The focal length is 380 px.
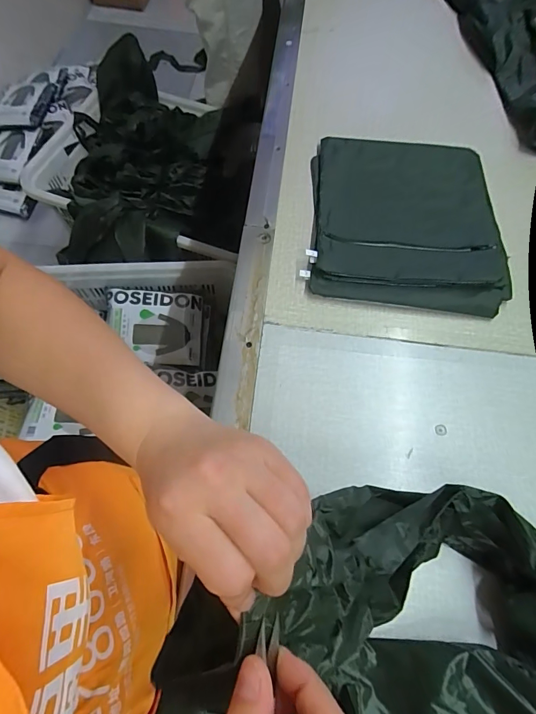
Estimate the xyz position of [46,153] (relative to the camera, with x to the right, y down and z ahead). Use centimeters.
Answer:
(-74.7, -68.5, 129.6)

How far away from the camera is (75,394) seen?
0.252m

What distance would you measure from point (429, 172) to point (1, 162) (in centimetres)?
159.5

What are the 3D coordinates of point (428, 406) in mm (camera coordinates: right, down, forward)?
(205, 63, 489)

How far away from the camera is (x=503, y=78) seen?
0.762 m

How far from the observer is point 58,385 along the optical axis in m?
0.257

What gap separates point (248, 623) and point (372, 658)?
0.274 metres

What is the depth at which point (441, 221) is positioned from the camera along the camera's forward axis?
0.605 metres

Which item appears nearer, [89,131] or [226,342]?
[226,342]

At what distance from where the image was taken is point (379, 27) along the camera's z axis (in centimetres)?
83.8

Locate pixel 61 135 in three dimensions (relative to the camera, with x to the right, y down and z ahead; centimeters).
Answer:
(-70.2, -75.3, 130.6)

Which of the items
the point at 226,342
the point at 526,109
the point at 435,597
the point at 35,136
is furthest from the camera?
the point at 35,136

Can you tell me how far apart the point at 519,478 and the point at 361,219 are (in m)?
0.418

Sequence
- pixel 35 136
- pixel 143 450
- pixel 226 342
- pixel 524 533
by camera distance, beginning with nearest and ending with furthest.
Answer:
pixel 143 450 → pixel 524 533 → pixel 226 342 → pixel 35 136

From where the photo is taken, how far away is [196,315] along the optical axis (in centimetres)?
108.8

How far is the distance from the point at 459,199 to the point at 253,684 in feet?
2.275

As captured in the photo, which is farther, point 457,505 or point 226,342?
point 226,342

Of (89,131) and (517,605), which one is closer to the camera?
(517,605)

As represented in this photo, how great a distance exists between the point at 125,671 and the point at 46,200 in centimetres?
121.5

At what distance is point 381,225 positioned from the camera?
1.980 ft

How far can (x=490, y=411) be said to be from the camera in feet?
1.611

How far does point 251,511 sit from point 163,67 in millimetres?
2487

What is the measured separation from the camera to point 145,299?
1064 mm
